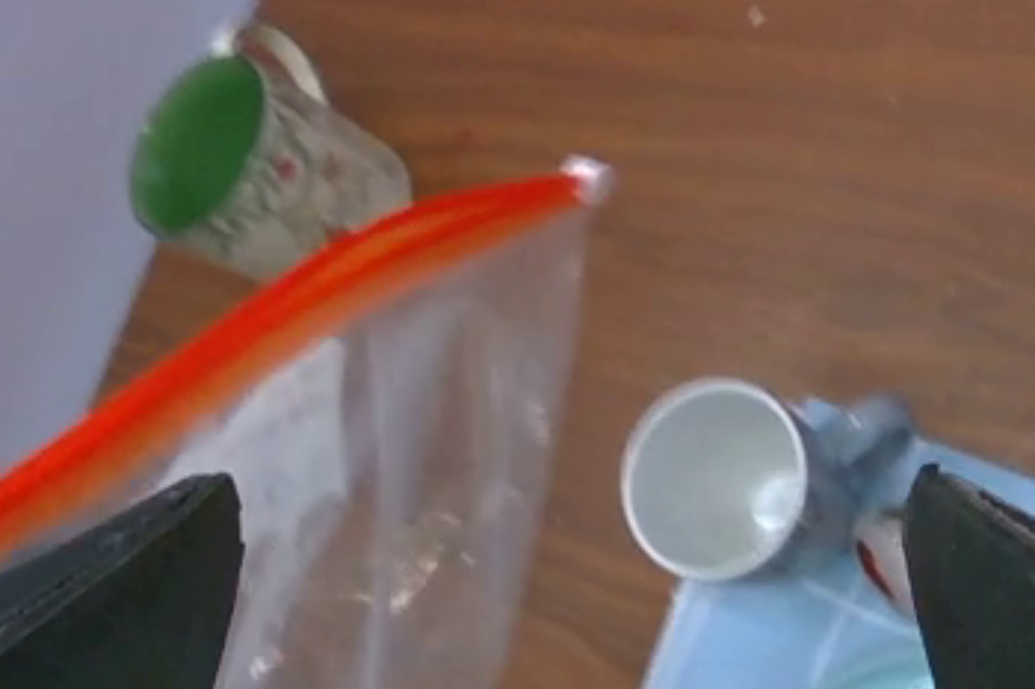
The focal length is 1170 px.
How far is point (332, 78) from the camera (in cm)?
71.8
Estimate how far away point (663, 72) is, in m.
0.58
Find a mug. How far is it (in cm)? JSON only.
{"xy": [737, 486], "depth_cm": 42.7}
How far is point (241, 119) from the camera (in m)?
0.60
